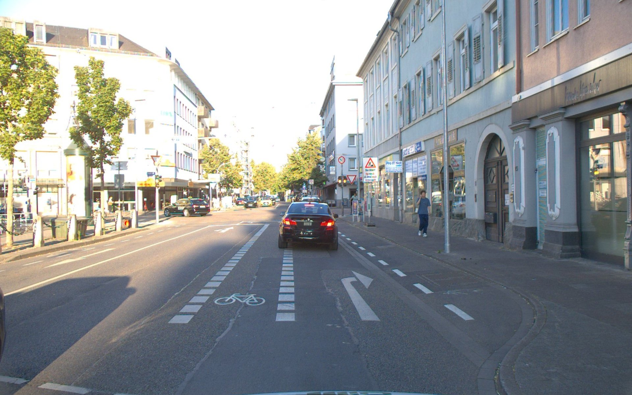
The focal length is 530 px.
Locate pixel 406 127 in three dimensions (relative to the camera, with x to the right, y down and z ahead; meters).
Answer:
(4.49, -3.37, 28.11)

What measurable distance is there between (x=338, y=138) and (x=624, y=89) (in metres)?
62.7

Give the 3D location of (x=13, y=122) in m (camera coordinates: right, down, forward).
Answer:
(-10.89, -2.43, 18.83)

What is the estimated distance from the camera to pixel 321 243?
15.9 m

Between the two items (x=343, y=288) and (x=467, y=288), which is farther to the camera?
(x=343, y=288)

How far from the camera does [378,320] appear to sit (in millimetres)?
6964

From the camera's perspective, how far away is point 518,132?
1427cm

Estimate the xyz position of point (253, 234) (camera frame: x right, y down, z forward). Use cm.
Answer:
(-307, 175, 2417)

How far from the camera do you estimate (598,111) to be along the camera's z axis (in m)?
11.2

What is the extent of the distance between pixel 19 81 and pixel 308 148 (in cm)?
5706

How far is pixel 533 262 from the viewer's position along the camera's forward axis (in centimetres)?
1133

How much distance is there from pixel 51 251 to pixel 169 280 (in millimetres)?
10707

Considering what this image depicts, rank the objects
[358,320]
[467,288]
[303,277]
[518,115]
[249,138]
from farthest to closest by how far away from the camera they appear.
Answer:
[249,138] → [518,115] → [303,277] → [467,288] → [358,320]

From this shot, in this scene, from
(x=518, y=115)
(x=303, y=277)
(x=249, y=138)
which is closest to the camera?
(x=303, y=277)

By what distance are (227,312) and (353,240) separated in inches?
541

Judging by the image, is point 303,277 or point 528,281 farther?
point 303,277

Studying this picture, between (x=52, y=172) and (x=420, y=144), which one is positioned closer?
(x=420, y=144)

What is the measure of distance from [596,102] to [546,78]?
2316 mm

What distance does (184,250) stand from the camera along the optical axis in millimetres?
16352

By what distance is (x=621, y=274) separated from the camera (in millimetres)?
9274

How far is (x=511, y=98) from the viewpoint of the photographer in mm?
14737

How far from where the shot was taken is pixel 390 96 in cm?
3240

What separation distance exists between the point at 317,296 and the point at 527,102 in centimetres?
830
